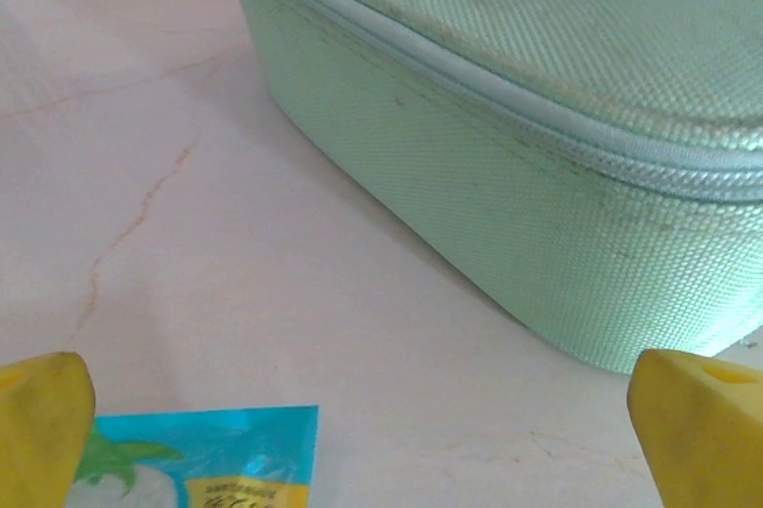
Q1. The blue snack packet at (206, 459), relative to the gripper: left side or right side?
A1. left

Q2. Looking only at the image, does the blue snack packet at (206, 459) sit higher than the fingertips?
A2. no

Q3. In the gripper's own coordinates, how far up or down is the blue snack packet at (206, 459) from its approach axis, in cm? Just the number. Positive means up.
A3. -5.1

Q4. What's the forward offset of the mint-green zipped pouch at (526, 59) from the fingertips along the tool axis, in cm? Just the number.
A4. 4.0

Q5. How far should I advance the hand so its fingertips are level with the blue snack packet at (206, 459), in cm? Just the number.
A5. 2.2

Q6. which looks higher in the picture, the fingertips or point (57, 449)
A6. the fingertips

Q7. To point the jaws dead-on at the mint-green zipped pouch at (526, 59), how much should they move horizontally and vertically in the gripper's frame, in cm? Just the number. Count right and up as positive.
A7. [3.4, 4.7]

